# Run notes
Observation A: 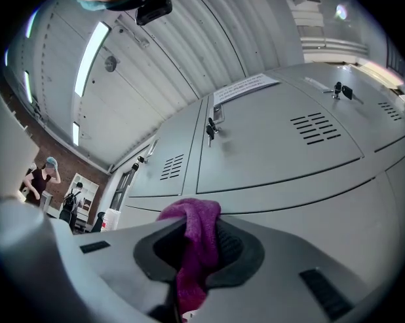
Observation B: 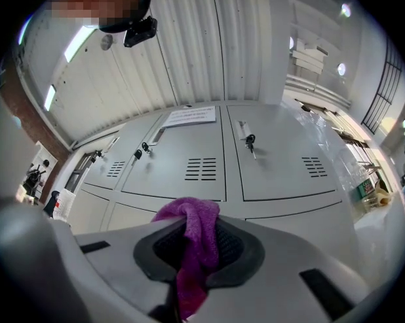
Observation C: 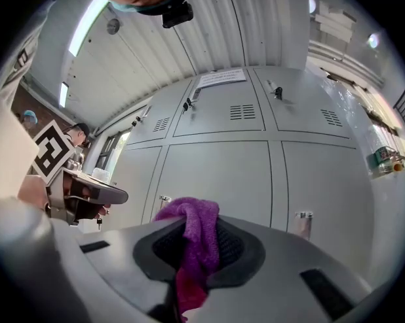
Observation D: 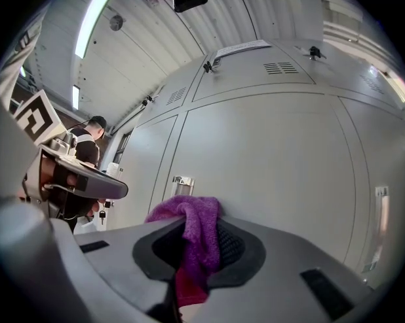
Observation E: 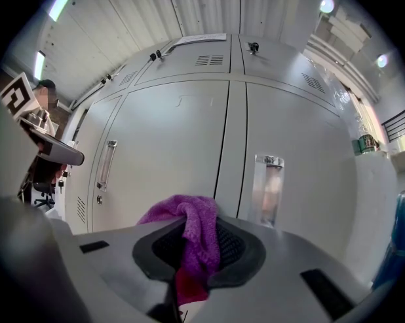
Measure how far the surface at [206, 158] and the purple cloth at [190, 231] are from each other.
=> 3.4 inches
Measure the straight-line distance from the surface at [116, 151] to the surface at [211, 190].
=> 7.6 inches
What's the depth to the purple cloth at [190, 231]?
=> 2.8 inches
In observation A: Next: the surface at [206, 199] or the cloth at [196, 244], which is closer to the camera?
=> the cloth at [196, 244]
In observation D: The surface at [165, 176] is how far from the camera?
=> 6.6 inches
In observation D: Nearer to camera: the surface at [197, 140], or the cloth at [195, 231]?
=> the cloth at [195, 231]
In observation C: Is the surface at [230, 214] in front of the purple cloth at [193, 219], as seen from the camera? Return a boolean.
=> false
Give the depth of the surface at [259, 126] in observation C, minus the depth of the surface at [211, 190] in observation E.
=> 3.8 inches
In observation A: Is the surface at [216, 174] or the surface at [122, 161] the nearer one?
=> the surface at [216, 174]
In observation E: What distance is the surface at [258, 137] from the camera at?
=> 4.9 inches
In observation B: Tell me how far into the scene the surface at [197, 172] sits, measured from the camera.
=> 8.4 inches
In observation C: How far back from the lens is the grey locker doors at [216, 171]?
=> 8.1 inches
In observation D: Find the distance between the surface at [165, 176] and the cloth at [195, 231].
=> 4.6 inches
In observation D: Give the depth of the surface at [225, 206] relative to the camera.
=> 4.2 inches
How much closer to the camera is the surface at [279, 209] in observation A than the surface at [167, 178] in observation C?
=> 6.2 inches
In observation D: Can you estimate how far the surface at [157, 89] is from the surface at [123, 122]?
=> 128.2 inches
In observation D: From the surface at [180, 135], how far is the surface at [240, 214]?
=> 6.5 inches
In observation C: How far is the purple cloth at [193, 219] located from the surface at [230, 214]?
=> 4.3 inches
